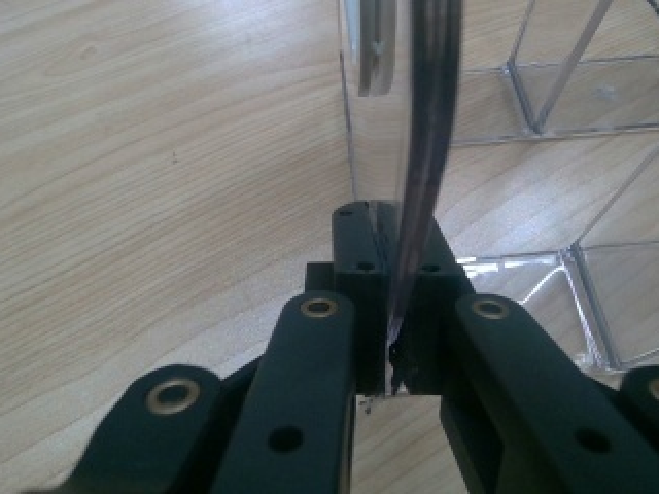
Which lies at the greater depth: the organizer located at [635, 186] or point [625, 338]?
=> the organizer located at [635, 186]
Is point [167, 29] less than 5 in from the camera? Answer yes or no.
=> no
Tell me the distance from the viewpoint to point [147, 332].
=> ~166 mm
